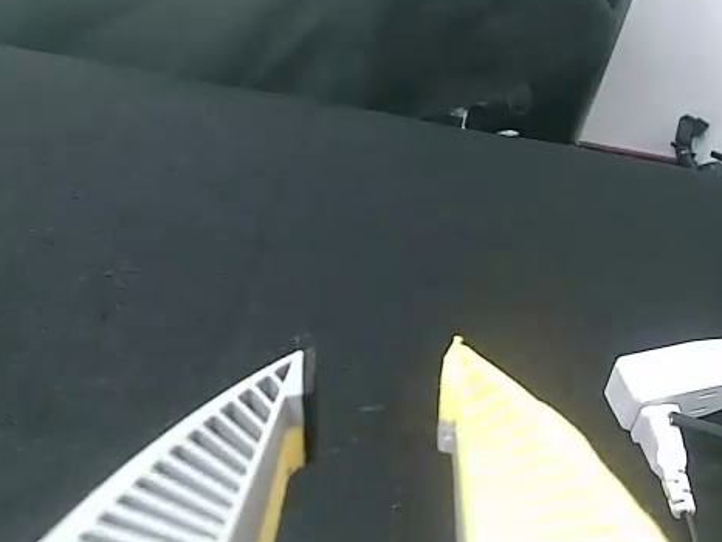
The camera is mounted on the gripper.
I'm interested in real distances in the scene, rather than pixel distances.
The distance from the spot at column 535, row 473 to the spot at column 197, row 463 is 0.045 metres.
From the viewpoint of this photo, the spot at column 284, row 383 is 0.115 metres away.
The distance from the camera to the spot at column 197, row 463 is 0.097 metres.
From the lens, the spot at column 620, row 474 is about 0.273 metres away.
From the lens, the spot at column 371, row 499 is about 0.250 metres away.
